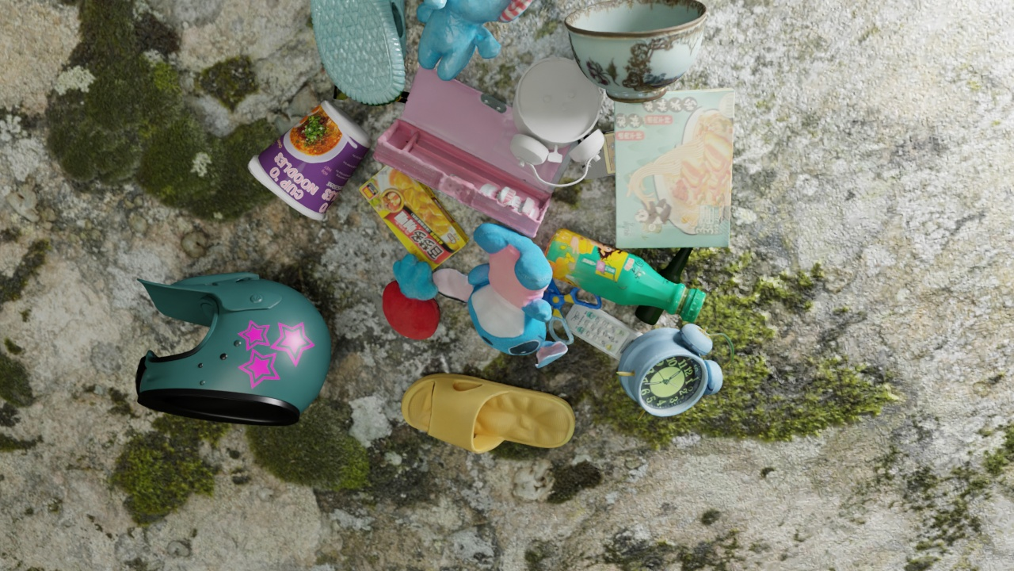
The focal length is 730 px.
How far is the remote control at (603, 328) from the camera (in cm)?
102.0
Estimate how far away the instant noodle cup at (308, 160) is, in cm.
95.8
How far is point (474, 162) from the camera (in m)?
0.870
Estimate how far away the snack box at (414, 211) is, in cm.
100.9
